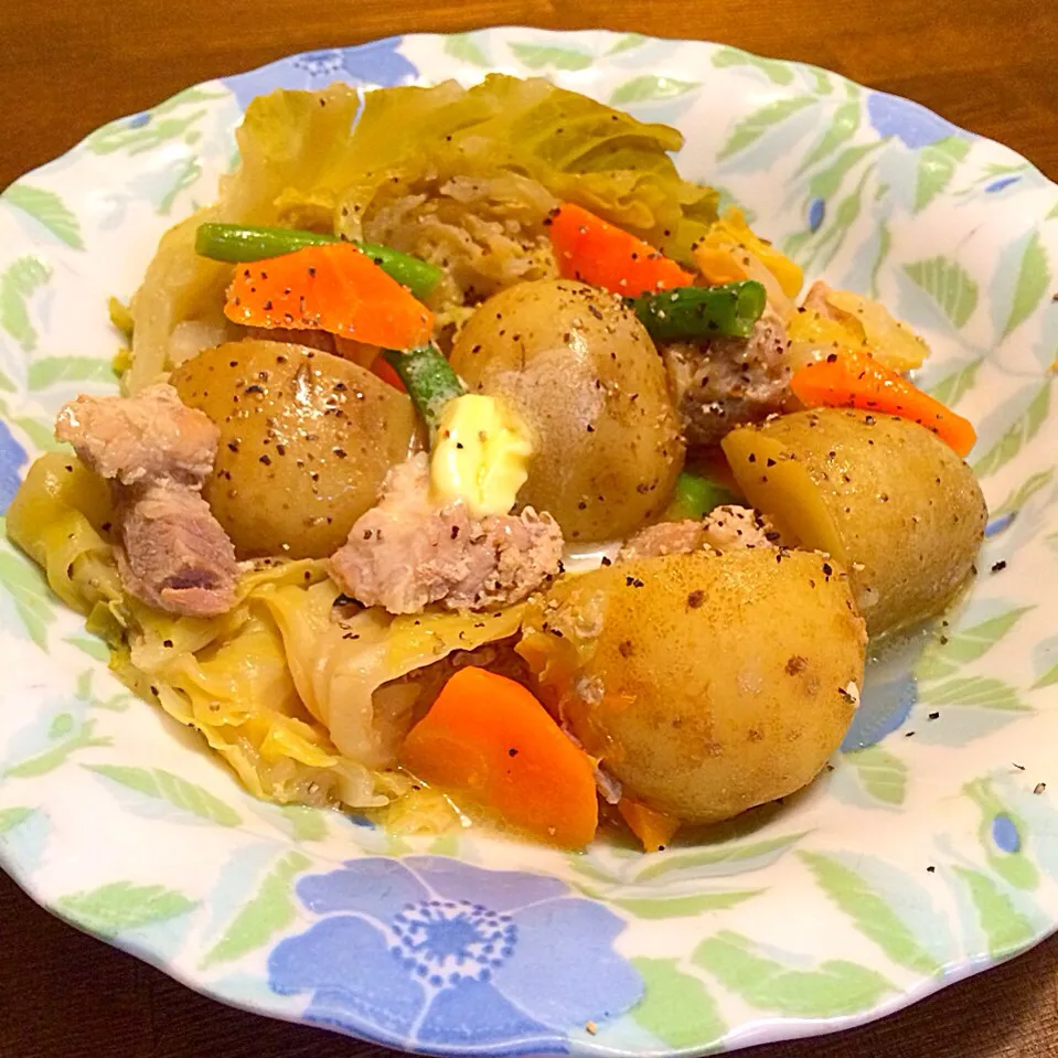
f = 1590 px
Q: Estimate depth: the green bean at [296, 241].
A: 332mm
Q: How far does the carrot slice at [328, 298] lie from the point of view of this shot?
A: 323mm
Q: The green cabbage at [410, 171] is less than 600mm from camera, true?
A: yes
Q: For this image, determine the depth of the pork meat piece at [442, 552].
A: 299mm
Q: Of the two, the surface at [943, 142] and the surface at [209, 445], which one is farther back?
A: the surface at [943, 142]
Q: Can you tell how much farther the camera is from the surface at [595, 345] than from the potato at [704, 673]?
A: 46mm
